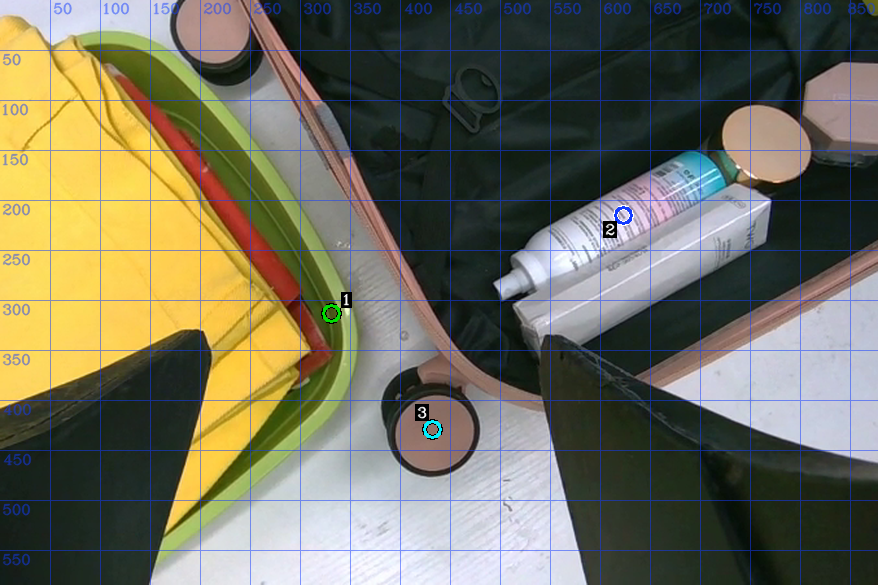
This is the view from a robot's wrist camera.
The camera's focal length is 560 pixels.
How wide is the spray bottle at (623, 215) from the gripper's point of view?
3.4 centimetres.
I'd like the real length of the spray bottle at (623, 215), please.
15.8 centimetres.
